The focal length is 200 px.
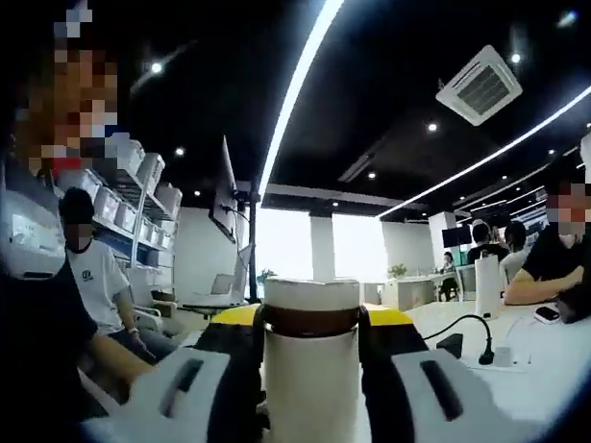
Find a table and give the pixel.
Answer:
[553, 367]

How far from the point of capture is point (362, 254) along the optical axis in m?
5.089

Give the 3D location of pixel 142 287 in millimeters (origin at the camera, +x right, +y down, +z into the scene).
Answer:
(-1550, 675, 1532)

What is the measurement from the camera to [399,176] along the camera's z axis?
383.5 centimetres

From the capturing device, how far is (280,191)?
441.2cm

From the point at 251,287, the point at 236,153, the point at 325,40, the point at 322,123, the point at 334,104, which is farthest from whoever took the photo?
the point at 236,153

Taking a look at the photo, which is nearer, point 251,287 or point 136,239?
point 251,287

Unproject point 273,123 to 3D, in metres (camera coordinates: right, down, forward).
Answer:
(-0.322, -1.352, 2.569)

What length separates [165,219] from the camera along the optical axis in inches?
109.75

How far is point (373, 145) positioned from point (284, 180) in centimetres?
199.4

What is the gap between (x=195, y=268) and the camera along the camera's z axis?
154.90 inches

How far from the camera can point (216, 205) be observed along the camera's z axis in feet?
2.279

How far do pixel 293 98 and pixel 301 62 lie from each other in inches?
16.76

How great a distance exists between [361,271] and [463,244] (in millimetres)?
2725

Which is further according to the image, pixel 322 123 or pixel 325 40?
pixel 322 123

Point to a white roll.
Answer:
(486,284)

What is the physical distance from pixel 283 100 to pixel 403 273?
3.778 meters

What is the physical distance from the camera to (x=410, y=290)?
127.39 inches

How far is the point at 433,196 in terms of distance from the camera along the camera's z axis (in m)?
4.519

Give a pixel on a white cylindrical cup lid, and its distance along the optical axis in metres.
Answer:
(313,294), 0.089 metres
